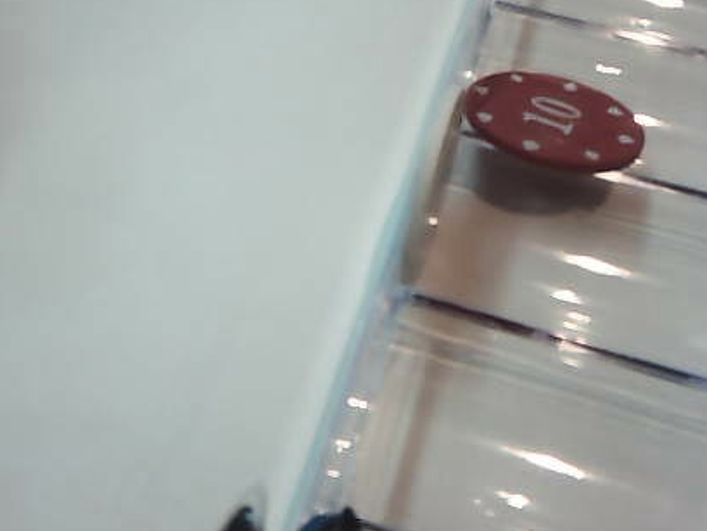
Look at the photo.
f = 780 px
Query: Where along the depth axis is the point at (535, 289), counting from the camera?
Result: 159 mm.
Query: What depth would a depth sensor at the camera report for the point at (496, 479)?
Result: 140 mm.
Query: Could you estimate how far the point at (493, 393) is from the camera?
Result: 148 mm.
Query: In three-dimensional space, how far apart are the point at (305, 460) and the point at (251, 317)?
Result: 30 mm.
Query: what depth is the point at (592, 246) at
Result: 165 mm.
Query: Who's farther from the camera here, the point at (230, 109) or the point at (251, 317)?
Result: The point at (230, 109).
Query: Need depth of the point at (305, 460) from the camera.
Result: 141 mm.
Query: How long would a straight line from the point at (496, 479) to the point at (493, 393) be?
Result: 16 mm.
